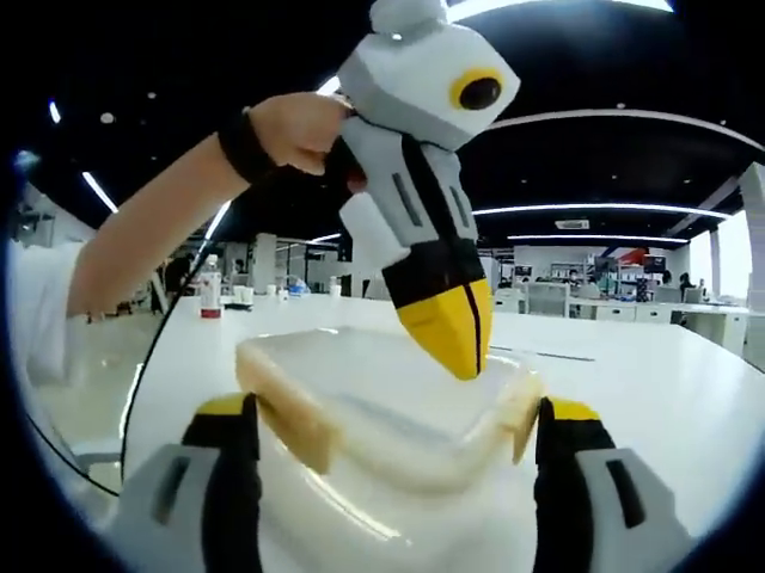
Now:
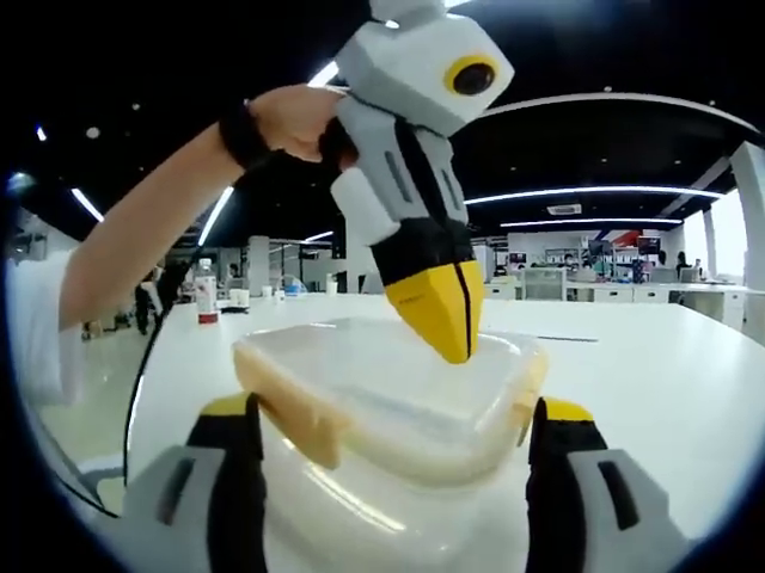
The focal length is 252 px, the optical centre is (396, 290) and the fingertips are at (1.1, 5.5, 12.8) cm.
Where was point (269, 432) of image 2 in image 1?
[266, 433]
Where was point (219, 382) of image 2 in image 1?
[218, 380]
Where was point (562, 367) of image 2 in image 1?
[558, 385]
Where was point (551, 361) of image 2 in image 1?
[546, 380]
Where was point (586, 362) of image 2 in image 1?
[586, 378]
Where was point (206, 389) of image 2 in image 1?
[204, 386]
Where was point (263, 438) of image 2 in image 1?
[260, 439]
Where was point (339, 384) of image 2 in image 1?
[336, 391]
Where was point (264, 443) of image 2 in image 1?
[261, 443]
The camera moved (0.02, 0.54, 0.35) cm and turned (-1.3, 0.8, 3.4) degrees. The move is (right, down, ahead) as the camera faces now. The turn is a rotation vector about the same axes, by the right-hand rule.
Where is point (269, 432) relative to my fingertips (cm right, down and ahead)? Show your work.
Match in image 1: (266, 433)
Lens distortion: too large to triangulate
Estimated depth: about 15.3 cm
Right of the camera: about -9.8 cm
Down from the camera: about 11.0 cm
Offset = (right, down, depth) - fingertips = (-9.8, 11.0, 15.3) - (1.1, 5.5, 12.8) = (-10.9, 5.5, 2.5) cm
Between the fingers? no
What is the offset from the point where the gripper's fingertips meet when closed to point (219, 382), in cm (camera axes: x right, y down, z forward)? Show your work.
Match in image 1: (218, 380)
Lens distortion: too large to triangulate
Estimated depth: about 22.8 cm
Right of the camera: about -20.9 cm
Down from the camera: about 10.9 cm
Offset = (right, down, depth) - fingertips = (-20.9, 10.9, 22.8) - (1.1, 5.5, 12.8) = (-22.0, 5.4, 10.0) cm
Between the fingers? no
